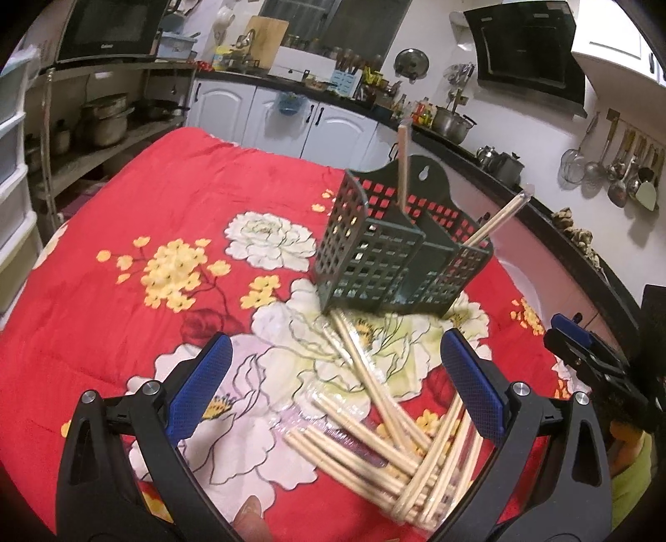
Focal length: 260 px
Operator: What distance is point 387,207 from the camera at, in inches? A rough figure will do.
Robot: 11
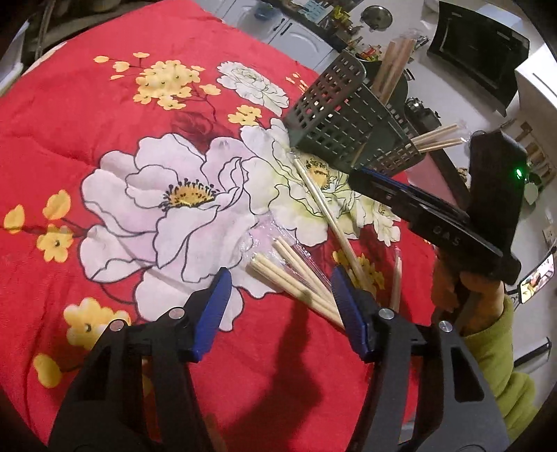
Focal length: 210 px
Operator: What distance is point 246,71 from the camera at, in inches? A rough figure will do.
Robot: 10
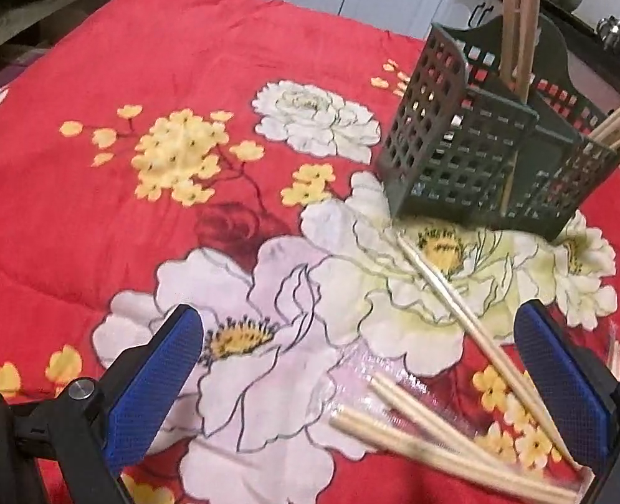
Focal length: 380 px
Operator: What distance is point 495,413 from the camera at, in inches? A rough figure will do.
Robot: 7
